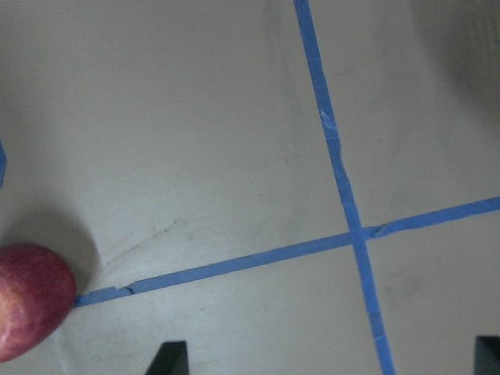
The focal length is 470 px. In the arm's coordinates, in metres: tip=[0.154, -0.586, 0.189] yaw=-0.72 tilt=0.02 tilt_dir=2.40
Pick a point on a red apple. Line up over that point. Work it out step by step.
Red apple: pixel (20, 284)
Spot straight below the gripper: (315, 227)
Error right in the picture: about -0.198 m
Error up in the picture: about -0.025 m
Picture right, in the arm's axes = (cos(yaw), sin(yaw)) = (cos(-0.72), sin(-0.72)) = (0.752, -0.659)
Picture up, in the arm's axes = (-sin(yaw), cos(yaw)) = (0.659, 0.752)
Move = error right * picture right + error up * picture up = -0.198 * (0.752, -0.659) + (-0.025) * (0.659, 0.752) = (-0.165, 0.112) m
New position = tip + move = (0.154, -0.586) + (-0.165, 0.112) = (-0.011, -0.474) m
Distance to move = sqrt((-0.165)^2 + 0.112^2) = 0.199 m
Lined up to begin with (within 0.02 m)? 0.199 >= 0.02, so no
